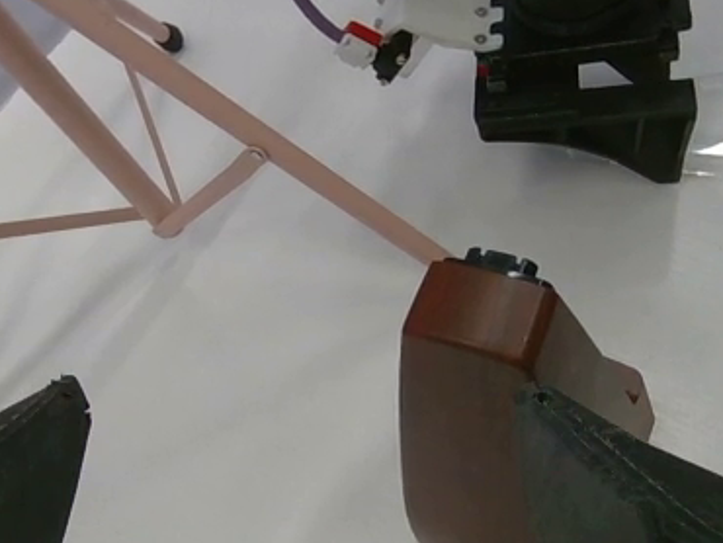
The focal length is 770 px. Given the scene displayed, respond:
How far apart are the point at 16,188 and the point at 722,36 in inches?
19.77

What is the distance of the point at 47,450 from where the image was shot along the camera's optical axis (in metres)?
0.127

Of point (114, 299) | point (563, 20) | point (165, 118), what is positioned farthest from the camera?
point (165, 118)

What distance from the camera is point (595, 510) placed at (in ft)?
0.347

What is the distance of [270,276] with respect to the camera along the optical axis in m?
0.478

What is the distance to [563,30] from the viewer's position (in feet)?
1.211

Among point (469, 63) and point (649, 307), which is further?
point (469, 63)

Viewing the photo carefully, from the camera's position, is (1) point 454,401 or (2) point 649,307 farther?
(2) point 649,307

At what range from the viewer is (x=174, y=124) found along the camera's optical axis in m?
0.570

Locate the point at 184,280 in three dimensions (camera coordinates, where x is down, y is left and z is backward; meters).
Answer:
(0.006, 0.115, -0.495)

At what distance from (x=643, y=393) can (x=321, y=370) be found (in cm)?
17.8

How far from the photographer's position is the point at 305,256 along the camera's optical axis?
478mm

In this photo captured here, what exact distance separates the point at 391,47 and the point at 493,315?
0.231m

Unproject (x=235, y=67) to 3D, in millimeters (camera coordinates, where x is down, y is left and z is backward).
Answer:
(-154, 96, -582)

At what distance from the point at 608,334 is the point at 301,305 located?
0.576 feet

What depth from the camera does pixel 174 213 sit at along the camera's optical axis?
0.440m

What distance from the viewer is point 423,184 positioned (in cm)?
48.1

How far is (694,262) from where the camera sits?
0.410 m

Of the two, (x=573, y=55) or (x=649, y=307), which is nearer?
(x=573, y=55)

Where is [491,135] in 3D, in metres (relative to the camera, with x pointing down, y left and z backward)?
(-0.069, -0.066, -0.395)

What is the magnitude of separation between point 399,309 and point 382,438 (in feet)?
0.252

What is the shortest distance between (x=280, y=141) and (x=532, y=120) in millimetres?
125

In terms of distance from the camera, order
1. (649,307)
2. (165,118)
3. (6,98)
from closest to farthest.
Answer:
(649,307), (165,118), (6,98)
